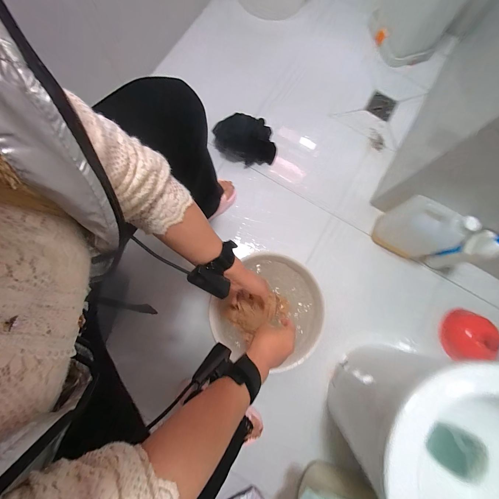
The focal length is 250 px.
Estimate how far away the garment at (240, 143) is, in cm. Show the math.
Endpoints: (214, 144), (275, 144)
Actual size ≈ 19.3 cm
Size in the image = 275 - 214 = 61 px
Depth = focal length × actual size / size in the image = 250 × 19.3 / 61 = 79.1 cm
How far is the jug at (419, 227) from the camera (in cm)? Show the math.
Endpoints: (371, 236), (481, 226)
Actual size ≈ 30.9 cm
Size in the image = √((481 - 371)² + (236 - 226)²) = 110 px
Depth = focal length × actual size / size in the image = 250 × 30.9 / 110 = 70.2 cm
